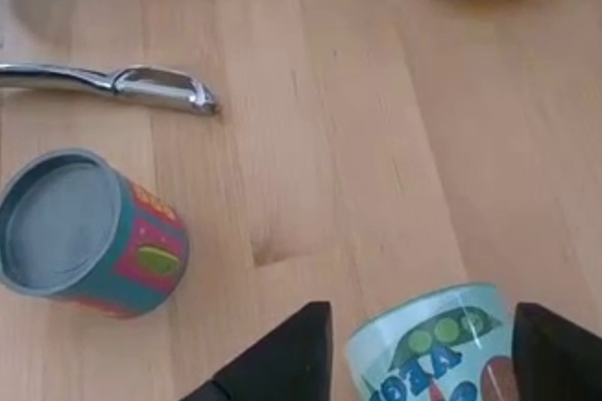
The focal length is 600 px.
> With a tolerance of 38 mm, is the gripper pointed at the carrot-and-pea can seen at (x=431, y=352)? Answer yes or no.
no
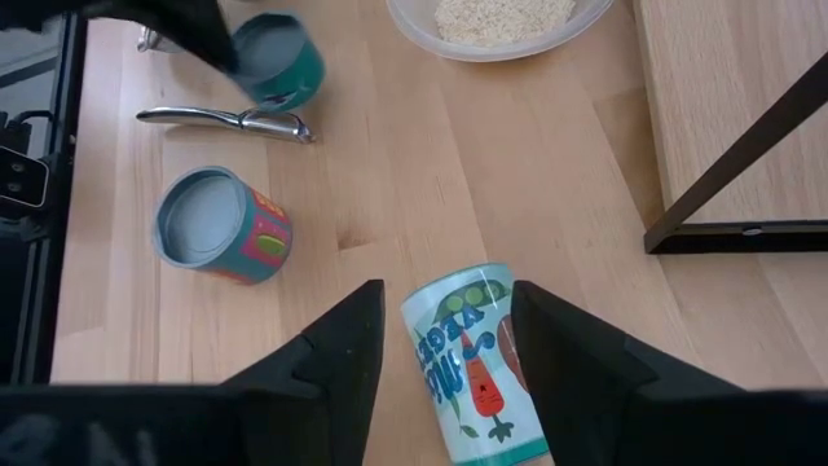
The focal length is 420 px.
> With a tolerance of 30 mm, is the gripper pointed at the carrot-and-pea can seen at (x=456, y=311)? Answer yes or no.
no
